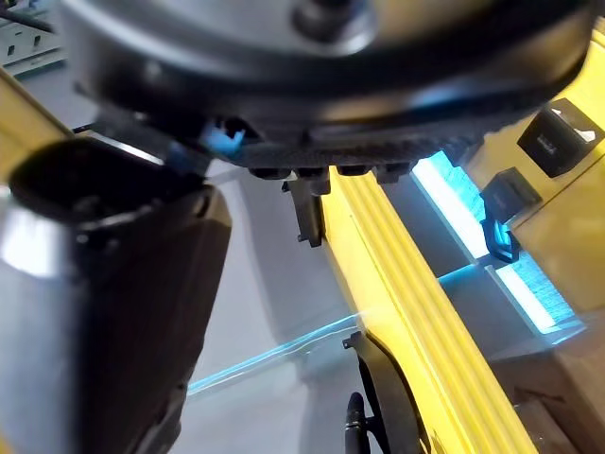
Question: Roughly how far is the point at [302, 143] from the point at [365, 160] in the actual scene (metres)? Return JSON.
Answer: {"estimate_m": 0.020}

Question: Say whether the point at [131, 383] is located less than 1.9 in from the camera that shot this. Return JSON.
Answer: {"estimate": false}

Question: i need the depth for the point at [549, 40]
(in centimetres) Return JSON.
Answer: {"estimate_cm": 4.5}

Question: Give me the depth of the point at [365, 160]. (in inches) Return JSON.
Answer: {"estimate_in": 3.0}

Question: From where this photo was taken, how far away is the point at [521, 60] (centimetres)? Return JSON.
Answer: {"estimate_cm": 4.7}

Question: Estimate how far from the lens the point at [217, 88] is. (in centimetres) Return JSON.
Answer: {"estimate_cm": 5.0}

